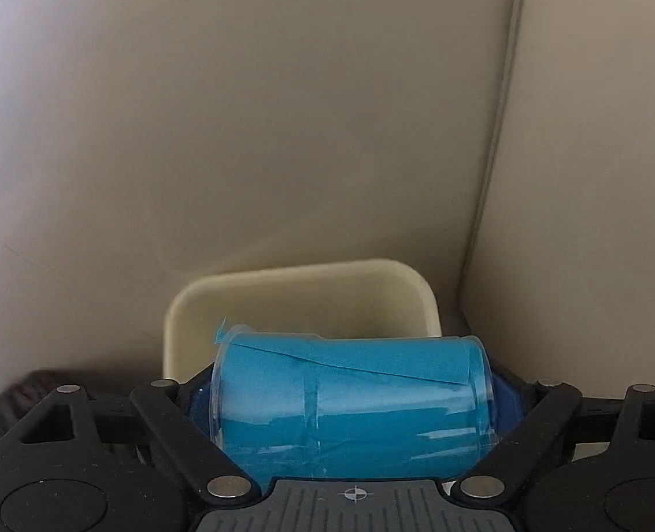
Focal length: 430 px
As far as I can tell, pixel (x=326, y=212) is 29.6 centimeters from the camera.
As far as I can tell, pixel (x=477, y=91) is 23.6 centimeters from the camera.
As far as I can tell, pixel (x=244, y=144) is 22.7 centimeters from the camera.
As far as I can tell, pixel (x=473, y=35) is 20.3 centimeters from the camera.
